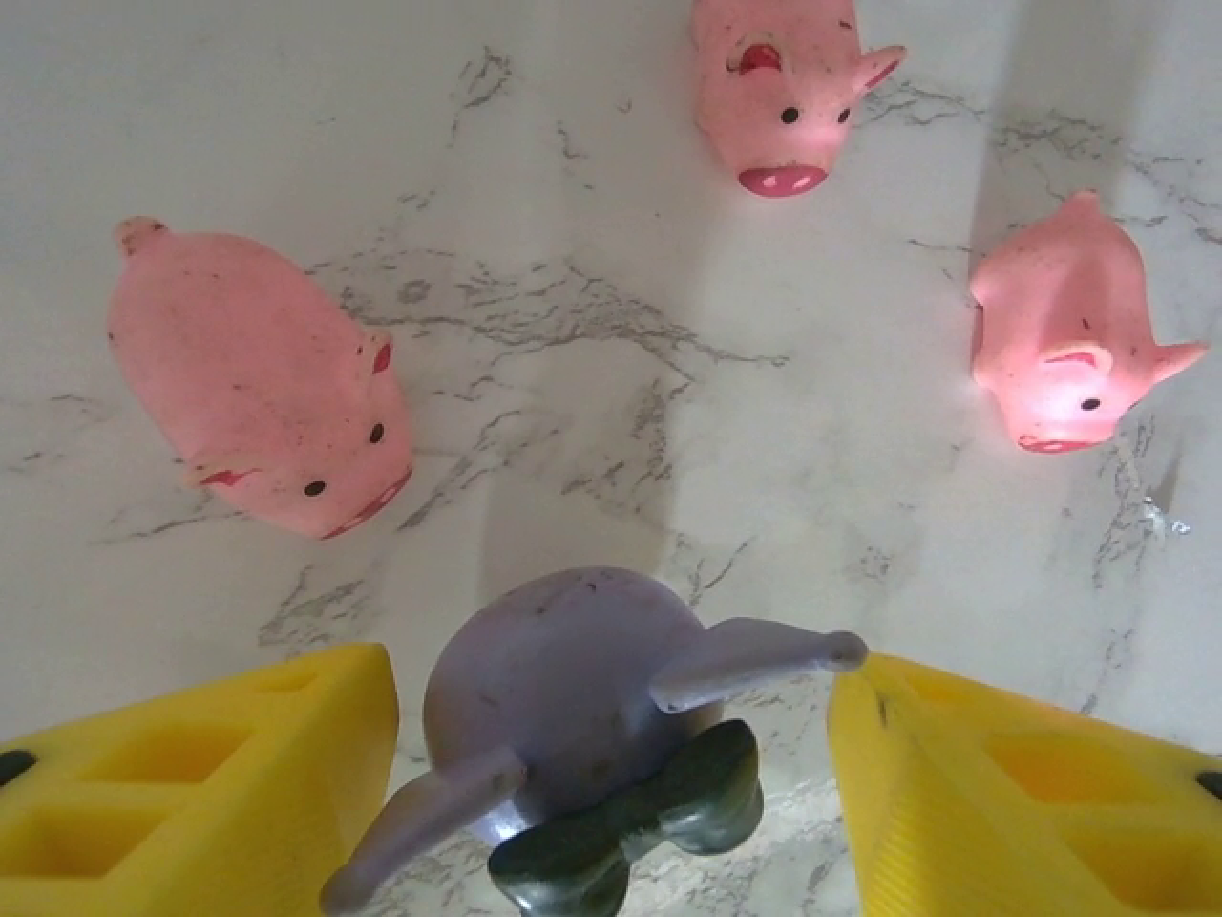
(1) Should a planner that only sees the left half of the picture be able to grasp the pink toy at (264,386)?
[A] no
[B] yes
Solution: B
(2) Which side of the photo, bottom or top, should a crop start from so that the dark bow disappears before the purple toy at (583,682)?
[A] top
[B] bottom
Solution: B
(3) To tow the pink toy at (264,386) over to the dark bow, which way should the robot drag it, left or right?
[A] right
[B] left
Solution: A
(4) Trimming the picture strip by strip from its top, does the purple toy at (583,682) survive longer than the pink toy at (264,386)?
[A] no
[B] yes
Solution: B
